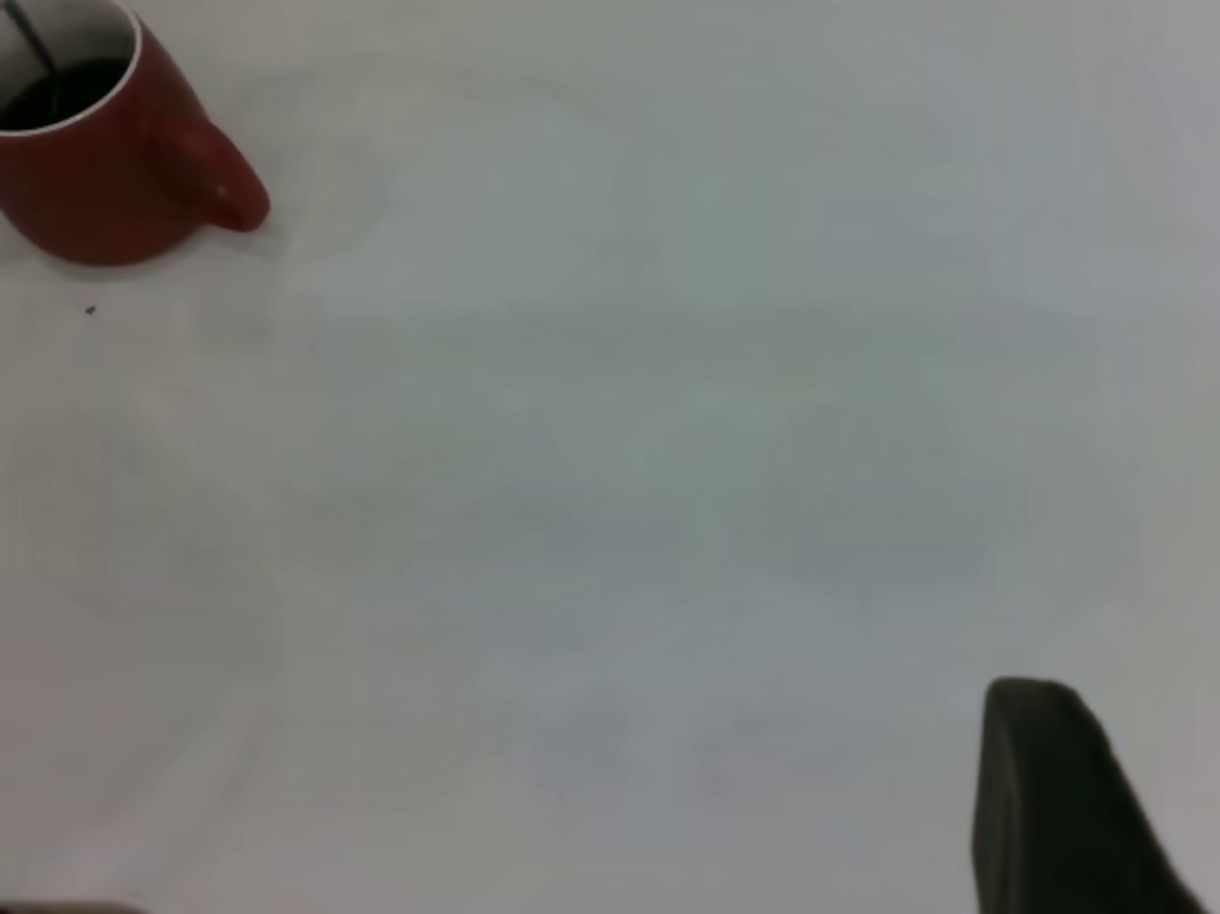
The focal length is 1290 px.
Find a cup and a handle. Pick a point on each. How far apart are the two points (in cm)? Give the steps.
Cup: pixel (111, 184), depth: about 53.6 cm
Handle: pixel (201, 167), depth: about 53.6 cm
Offset in the image plane: about 3.7 cm
Depth offset = 53.6 - 53.6 = 0.0 cm
Straight-line distance = sqrt(offset in the image plane^2 + depth offset^2) = sqrt(3.7^2 + 0.0^2) = 3.7 cm
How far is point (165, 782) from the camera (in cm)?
46.9
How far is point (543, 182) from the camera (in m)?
0.602
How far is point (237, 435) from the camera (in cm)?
53.9
